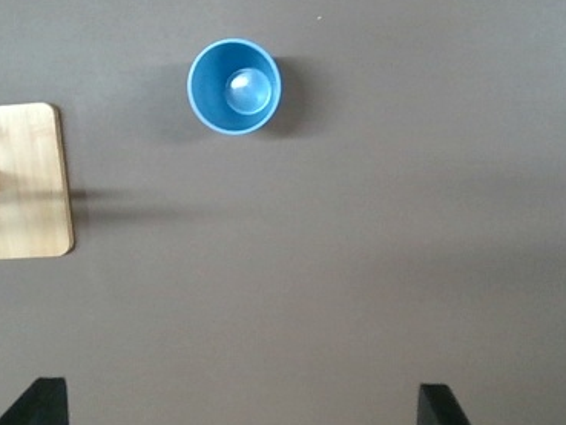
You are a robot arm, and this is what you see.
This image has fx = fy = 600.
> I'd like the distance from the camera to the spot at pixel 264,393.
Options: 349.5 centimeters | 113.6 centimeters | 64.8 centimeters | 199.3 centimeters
64.8 centimeters
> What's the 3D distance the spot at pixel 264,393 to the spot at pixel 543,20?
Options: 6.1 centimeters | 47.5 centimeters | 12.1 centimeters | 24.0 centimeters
47.5 centimeters
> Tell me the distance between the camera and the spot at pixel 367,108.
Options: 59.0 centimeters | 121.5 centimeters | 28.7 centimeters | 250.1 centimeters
59.0 centimeters
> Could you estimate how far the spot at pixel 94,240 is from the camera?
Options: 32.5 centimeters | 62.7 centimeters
62.7 centimeters
